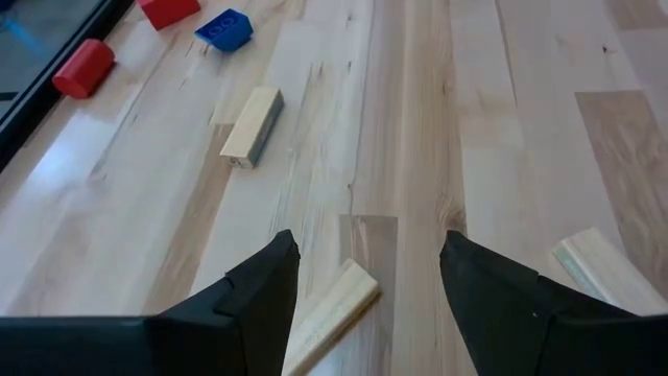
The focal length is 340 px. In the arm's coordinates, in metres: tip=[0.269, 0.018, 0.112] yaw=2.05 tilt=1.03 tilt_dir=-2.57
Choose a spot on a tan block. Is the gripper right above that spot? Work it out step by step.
Tan block: pixel (333, 311)
Spot straight below the gripper: (383, 336)
Offset right in the picture ~ -0.026 m
Offset up in the picture ~ 0.010 m
Picture right, in the arm's axes = (cos(yaw), sin(yaw)) = (cos(2.05), sin(2.05)) = (-0.461, 0.887)
Picture up, in the arm's axes = (-sin(yaw), cos(yaw)) = (-0.887, -0.461)
Move = offset right * picture right + offset up * picture up = -0.026 * (-0.461, 0.887) + 0.010 * (-0.887, -0.461) = (0.003, -0.028) m
Goal = tip + move = (0.269, 0.018) + (0.003, -0.028) = (0.272, -0.010) m
Length of the move = sqrt(0.003**2 + (-0.028)**2) = 0.028 m
Lined up (within 0.02 m)? 0.028 >= 0.02, so no
